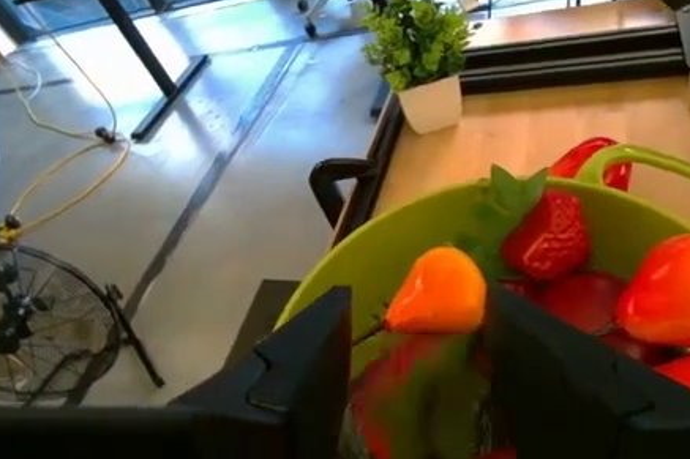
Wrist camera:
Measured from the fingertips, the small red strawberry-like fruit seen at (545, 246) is 3.1 inches away.
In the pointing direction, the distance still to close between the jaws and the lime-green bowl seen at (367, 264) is 3.4 inches.
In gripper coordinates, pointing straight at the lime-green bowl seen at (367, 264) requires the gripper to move down.
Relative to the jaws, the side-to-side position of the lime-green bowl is 0.4 inches left.
